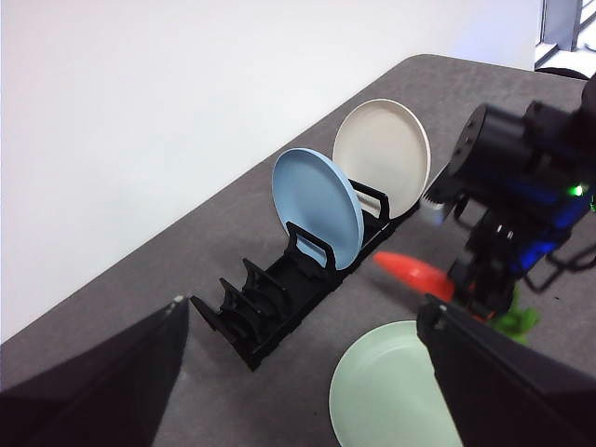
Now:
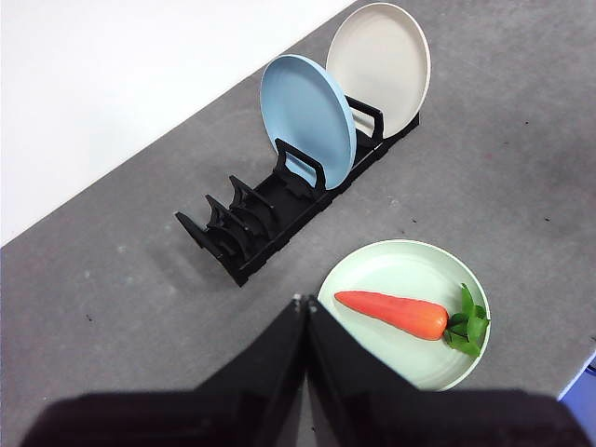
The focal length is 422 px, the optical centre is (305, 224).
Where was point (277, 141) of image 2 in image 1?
[288, 224]
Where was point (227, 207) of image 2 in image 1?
[240, 289]
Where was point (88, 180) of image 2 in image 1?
[106, 263]
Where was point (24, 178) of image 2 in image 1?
[47, 264]
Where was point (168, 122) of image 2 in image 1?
[184, 206]
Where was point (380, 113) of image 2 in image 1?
[385, 196]
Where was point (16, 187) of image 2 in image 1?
[38, 273]
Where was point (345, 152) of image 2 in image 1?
[354, 234]
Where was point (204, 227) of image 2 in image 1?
[217, 309]
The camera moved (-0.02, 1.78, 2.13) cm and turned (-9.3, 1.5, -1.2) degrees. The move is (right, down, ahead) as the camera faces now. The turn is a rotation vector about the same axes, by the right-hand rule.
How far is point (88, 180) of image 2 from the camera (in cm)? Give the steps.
In image 1: (106, 263)
Lens distortion: small
With the camera's turn undone = (106, 263) rotated by (9.3, -1.5, 1.2) degrees = (92, 190)
Disparity in y = 190 - 180 = 10 px
Pixels from centre = 190 - 224 = -34 px
Depth = (focal length * move down - pixels from centre * move ahead) / disparity = (422 * 1.78 - (-34) * 2.13) / 10 = (751.16 - (-72.42)) / 10 = 823.58 / 10 = 82.4 cm
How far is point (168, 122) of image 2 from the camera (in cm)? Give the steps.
In image 1: (184, 206)
Lens distortion: small
With the camera's turn undone = (184, 206) rotated by (9.3, -1.5, 1.2) degrees = (170, 133)
Disparity in y = 133 - 122 = 11 px
Pixels from centre = 133 - 224 = -91 px
Depth = (focal length * move down - pixels from centre * move ahead) / disparity = (422 * 1.78 - (-91) * 2.13) / 11 = (751.16 - (-193.83)) / 11 = 944.99 / 11 = 85.9 cm
